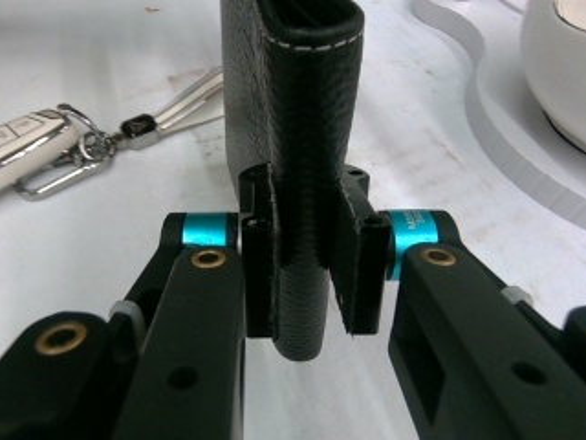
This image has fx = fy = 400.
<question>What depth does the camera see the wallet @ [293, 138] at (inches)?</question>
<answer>3.4 inches</answer>
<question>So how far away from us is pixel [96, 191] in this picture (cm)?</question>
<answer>18.8 centimetres</answer>
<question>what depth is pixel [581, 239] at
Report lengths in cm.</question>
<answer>18.4 centimetres</answer>
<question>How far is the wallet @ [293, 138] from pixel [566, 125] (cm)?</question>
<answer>16.0 centimetres</answer>
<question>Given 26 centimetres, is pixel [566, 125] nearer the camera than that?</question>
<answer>yes</answer>
